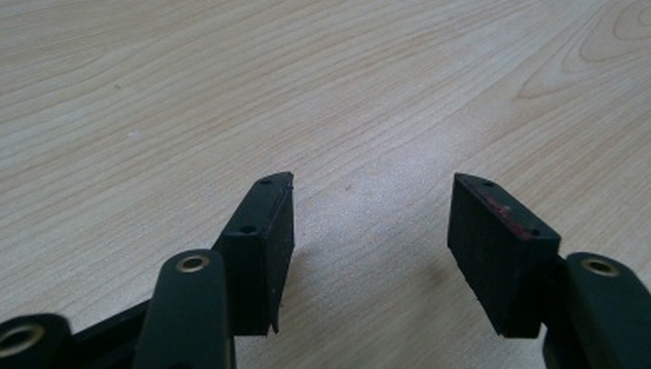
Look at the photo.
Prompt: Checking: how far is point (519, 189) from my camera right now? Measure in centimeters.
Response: Looks like 12.7 cm.

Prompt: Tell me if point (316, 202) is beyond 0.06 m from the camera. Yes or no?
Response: Yes

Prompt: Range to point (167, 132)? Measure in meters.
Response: Roughly 0.141 m from the viewpoint.

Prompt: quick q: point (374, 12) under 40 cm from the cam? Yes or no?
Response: Yes

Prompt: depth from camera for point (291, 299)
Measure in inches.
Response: The camera is 4.2 in from point (291, 299).

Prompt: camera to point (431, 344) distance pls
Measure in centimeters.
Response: It's roughly 10.0 cm from the lens.

